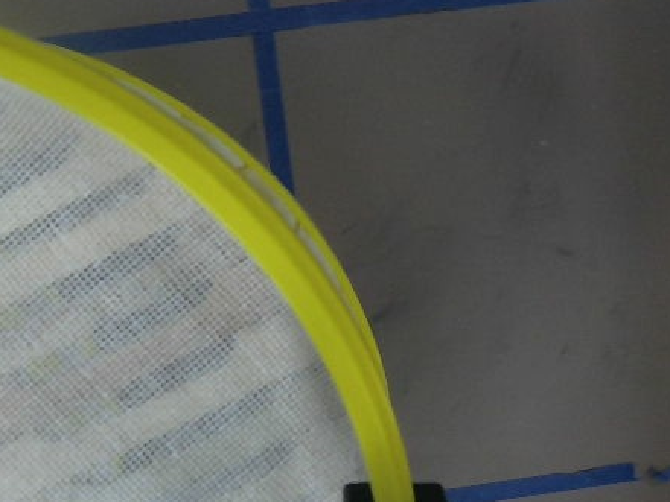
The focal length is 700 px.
**Check: point (66,391) nearer than 6 centimetres to camera?**
no

**Check: point (194,312) nearer than 7 centimetres to camera?**
no

**Check: point (401,87) nearer than 70 centimetres to camera?**
yes

**Check: point (215,187) nearer than 5 centimetres to camera?**
no

**Check: point (309,420) nearer than 10 centimetres to camera?**
no

